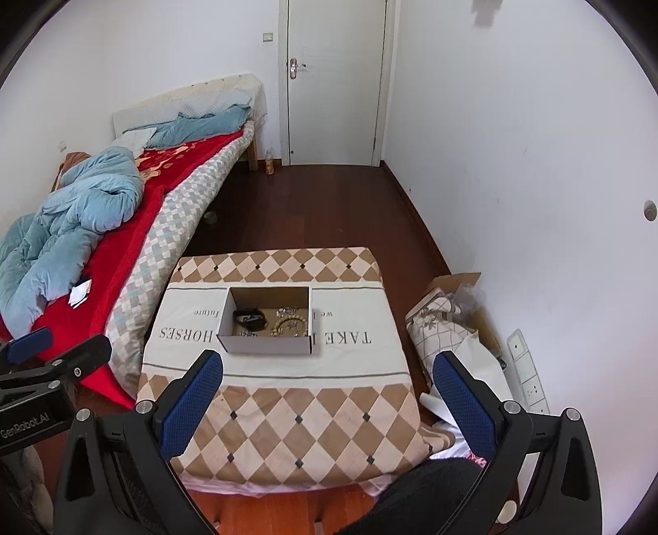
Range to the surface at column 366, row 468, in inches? 13 inches
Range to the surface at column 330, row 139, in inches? 82 inches
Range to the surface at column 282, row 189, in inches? 75 inches
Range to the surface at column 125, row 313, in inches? 20 inches
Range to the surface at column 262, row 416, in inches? 16 inches
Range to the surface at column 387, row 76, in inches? 63 inches
